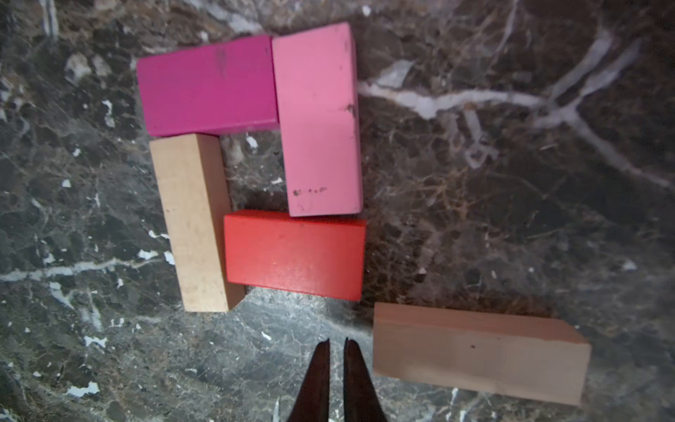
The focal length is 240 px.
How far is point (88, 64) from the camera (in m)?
0.118
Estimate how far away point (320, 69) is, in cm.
8.3
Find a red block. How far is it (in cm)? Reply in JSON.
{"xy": [295, 254], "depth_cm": 9.7}
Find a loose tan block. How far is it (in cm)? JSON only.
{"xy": [478, 352], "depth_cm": 9.1}
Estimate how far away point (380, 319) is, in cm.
9.8
